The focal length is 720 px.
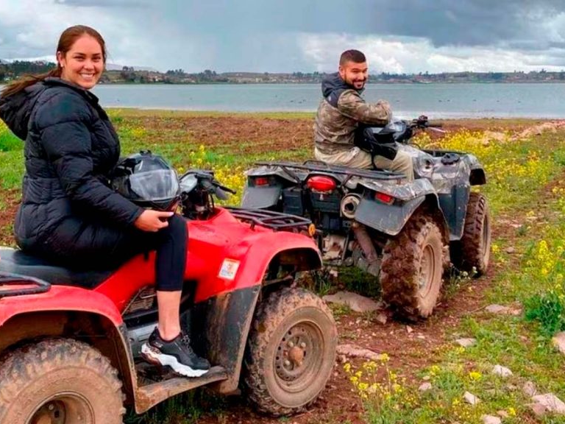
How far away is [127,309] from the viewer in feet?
12.8

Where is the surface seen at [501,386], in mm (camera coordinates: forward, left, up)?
(4784, -1455, -1161)

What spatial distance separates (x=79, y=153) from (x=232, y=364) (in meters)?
1.51

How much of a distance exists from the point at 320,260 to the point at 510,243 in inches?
207

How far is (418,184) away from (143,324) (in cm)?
306

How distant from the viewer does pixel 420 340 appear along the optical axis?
19.5 feet

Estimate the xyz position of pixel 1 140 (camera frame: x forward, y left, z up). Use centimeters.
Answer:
(2054, 803, 202)

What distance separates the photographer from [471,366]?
5221 mm

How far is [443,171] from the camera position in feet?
23.5

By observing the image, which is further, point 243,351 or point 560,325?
point 560,325

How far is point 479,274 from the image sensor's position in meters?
7.80

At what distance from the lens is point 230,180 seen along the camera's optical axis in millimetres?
11290

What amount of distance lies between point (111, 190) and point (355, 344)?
3084 mm

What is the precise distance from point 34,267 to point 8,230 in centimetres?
633

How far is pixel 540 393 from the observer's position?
15.6 ft

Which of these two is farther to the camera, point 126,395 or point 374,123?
point 374,123

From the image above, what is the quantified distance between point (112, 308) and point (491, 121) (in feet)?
124

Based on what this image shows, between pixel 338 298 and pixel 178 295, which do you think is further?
pixel 338 298

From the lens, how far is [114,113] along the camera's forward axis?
39.6 meters

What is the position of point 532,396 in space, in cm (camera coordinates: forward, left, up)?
(462, -161, -118)

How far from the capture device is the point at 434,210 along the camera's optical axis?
21.3 feet

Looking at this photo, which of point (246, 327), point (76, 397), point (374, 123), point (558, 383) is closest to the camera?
point (76, 397)

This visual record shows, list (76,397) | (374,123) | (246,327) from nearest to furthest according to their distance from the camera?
1. (76,397)
2. (246,327)
3. (374,123)
